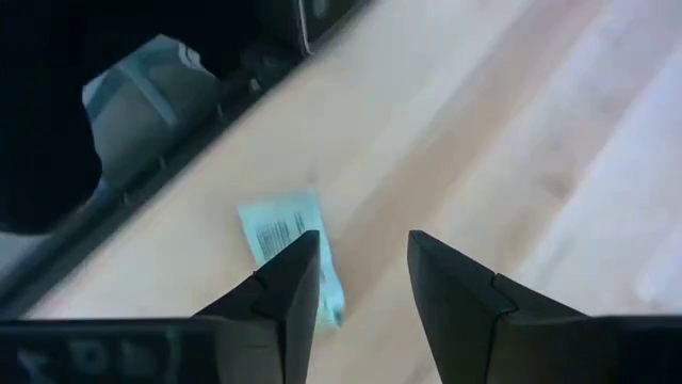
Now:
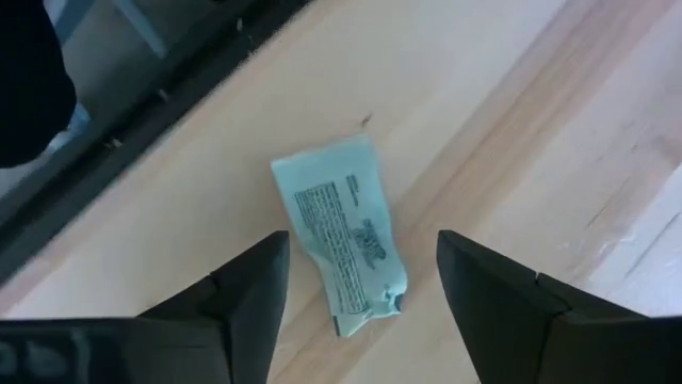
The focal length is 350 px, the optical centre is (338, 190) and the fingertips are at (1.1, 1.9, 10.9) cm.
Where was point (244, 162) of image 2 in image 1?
[219, 211]
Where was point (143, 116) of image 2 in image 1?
[145, 180]
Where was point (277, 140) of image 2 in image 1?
[244, 194]
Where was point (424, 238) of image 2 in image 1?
[358, 266]
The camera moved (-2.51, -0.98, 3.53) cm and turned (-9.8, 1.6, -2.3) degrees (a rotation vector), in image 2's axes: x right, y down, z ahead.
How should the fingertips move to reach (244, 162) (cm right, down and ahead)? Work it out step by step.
Same point in image 1: (219, 211)
Lens distortion: small
Without the rotation = (219, 211) rotated by (9.8, -1.6, 2.3) degrees = (208, 146)
Disparity in x = 208 − 244 = -36 px
Pixels from centre = 208 − 338 = -130 px
Depth = (focal length × move right − pixels from centre × move ahead) ÷ disparity = (350 × (-2.51) − (-130) × 3.53) ÷ (-36) = (-878.5 − (-458.9)) ÷ (-36) = -419.6 ÷ (-36) = 11.7 cm
Right of the camera = (x − centre x) × depth ÷ focal length = (244 − 338) × 11.7 ÷ 350 = -3.1 cm
Down from the camera = (y − centre y) × depth ÷ focal length = (162 − 190) × 11.7 ÷ 350 = -0.9 cm
From the fingertips = (right, down, depth) − fingertips = (-3.1, -0.9, 11.7) − (1.1, 1.9, 10.9) = (-4.2, -2.8, 0.8) cm
Between the fingers? no
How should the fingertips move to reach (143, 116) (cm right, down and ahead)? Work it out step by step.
Same point in image 1: (145, 180)
Lens distortion: small
Without the rotation = (145, 180) rotated by (9.8, -1.6, 2.3) degrees = (129, 110)
Disparity in x = 129 − 143 = -14 px
Pixels from centre = 129 − 338 = -209 px
Depth = (focal length × move right − pixels from centre × move ahead) ÷ disparity = (350 × (-2.51) − (-209) × 3.53) ÷ (-14) = (-878.5 − (-737.77)) ÷ (-14) = -140.73 ÷ (-14) = 10.1 cm
Right of the camera = (x − centre x) × depth ÷ focal length = (143 − 338) × 10.1 ÷ 350 = -5.6 cm
Down from the camera = (y − centre y) × depth ÷ focal length = (116 − 190) × 10.1 ÷ 350 = -2.1 cm
From the fingertips = (right, down, depth) − fingertips = (-5.6, -2.1, 10.1) − (1.1, 1.9, 10.9) = (-6.7, -4.0, -0.8) cm
Between the fingers? no
